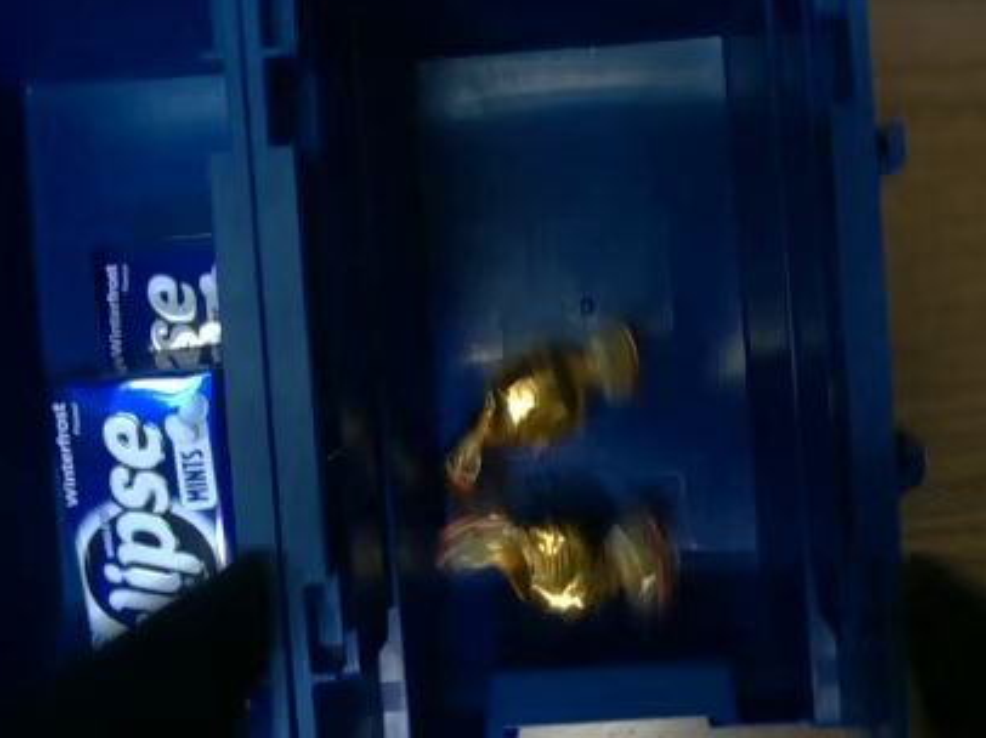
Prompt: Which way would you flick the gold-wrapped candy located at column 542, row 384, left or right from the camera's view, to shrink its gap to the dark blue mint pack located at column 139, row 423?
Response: left

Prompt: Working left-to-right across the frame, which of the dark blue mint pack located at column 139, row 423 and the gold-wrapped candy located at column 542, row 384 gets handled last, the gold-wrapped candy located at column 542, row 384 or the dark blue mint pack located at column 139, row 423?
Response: the gold-wrapped candy

